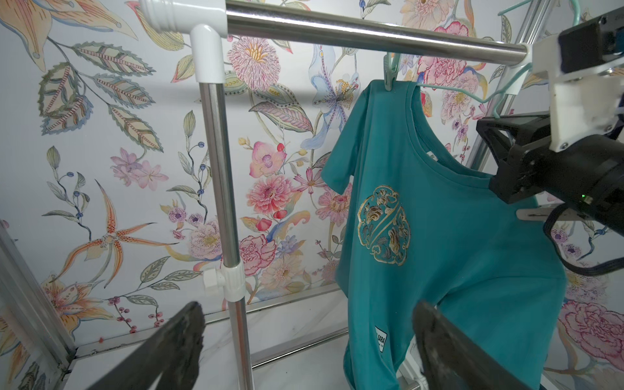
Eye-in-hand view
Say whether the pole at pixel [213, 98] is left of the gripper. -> Yes.
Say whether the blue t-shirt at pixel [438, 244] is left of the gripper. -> No.
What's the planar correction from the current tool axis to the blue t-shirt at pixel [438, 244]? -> Right: 7.6 inches / down: 4.9 inches.
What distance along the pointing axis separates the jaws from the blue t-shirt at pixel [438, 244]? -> Roughly 7.6 inches.
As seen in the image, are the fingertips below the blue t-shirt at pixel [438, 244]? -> Yes.
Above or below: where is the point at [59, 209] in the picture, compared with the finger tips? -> Above.
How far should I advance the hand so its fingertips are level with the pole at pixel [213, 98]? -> Roughly 5.3 inches.
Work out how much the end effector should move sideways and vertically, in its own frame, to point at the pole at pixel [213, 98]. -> Left: 3.2 inches / up: 2.7 inches.
